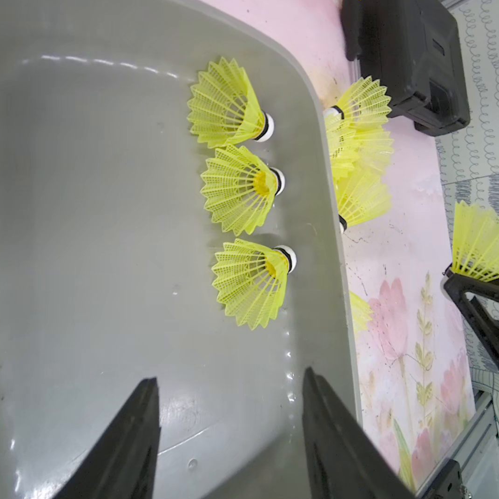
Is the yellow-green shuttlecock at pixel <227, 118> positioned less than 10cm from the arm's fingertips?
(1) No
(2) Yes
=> 1
